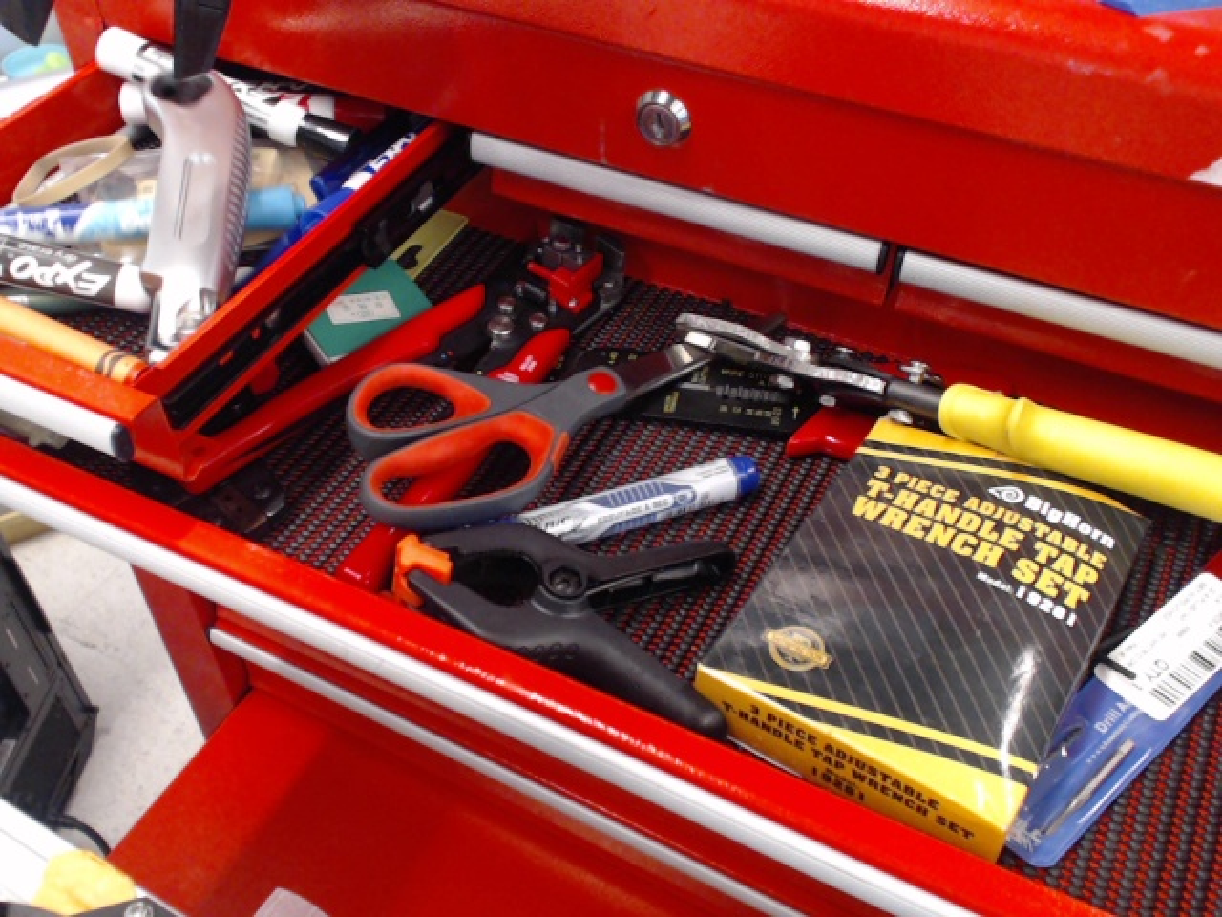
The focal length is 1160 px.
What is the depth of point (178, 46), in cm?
36.9
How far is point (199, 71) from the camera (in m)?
0.379
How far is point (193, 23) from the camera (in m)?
0.361
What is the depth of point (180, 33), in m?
0.364
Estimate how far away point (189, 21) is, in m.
0.360
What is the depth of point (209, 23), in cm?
36.1
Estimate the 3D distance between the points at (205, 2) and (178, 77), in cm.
3.5
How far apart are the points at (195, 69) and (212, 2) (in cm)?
3.0
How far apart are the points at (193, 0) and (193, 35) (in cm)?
1.4
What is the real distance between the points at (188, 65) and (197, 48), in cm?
0.9
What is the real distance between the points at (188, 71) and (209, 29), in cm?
2.2
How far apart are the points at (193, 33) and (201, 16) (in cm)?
0.8
